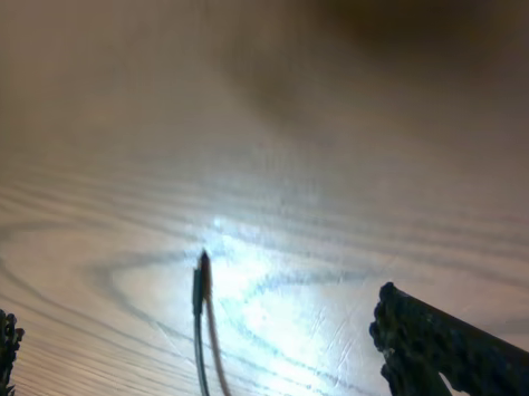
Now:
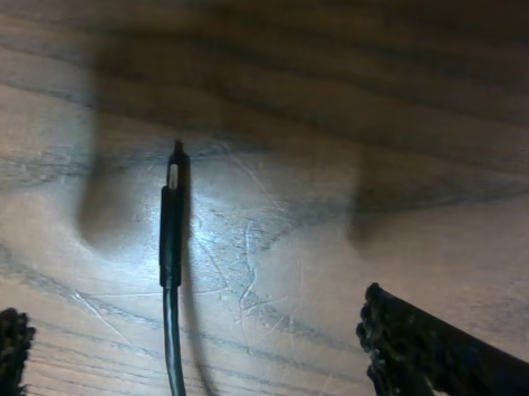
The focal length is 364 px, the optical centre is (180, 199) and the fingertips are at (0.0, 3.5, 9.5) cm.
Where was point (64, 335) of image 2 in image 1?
[147, 347]
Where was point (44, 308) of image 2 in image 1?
[138, 330]
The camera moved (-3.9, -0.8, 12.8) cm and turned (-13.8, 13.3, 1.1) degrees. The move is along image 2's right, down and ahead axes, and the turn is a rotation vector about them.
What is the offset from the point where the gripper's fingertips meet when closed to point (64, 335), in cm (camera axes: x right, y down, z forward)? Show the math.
Same point in image 1: (147, 347)
Lens distortion: small
With the camera's turn undone = (147, 347) rotated by (13.8, -13.3, -1.1) degrees = (65, 258)
Shift in y = 258 - 335 = -77 px
Pixels from centre = 258 - 199 = 59 px
Depth = (focal length * move down - pixels from centre * move ahead) / shift = (364 * (-0.8) - 59 * 12.8) / (-77) = (-291.2 - 755.2) / (-77) = -1046.4 / (-77) = 13.6 cm
Right of the camera = (x - centre x) * depth / focal length = (64 - 180) * 13.6 / 364 = -4.3 cm
Down from the camera = (y - centre y) * depth / focal length = (335 - 199) * 13.6 / 364 = 5.1 cm
Offset = (right, down, depth) - fingertips = (-4.3, 5.1, 13.6) - (0.0, 3.5, 9.5) = (-4.3, 1.6, 4.1) cm
Between the fingers? no
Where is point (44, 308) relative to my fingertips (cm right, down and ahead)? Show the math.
Same point in image 1: (138, 330)
Lens distortion: small
With the camera's turn undone = (138, 330) rotated by (13.8, -13.3, -1.1) degrees = (55, 243)
Shift in y = 243 - 308 = -65 px
Pixels from centre = 243 - 199 = 44 px
Depth = (focal length * move down - pixels from centre * move ahead) / shift = (364 * (-0.8) - 44 * 12.8) / (-65) = (-291.2 - 563.2) / (-65) = -854.4 / (-65) = 13.1 cm
Right of the camera = (x - centre x) * depth / focal length = (44 - 180) * 13.1 / 364 = -4.9 cm
Down from the camera = (y - centre y) * depth / focal length = (308 - 199) * 13.1 / 364 = 3.9 cm
Offset = (right, down, depth) - fingertips = (-4.9, 3.9, 13.1) - (0.0, 3.5, 9.5) = (-4.9, 0.4, 3.6) cm
Between the fingers? no
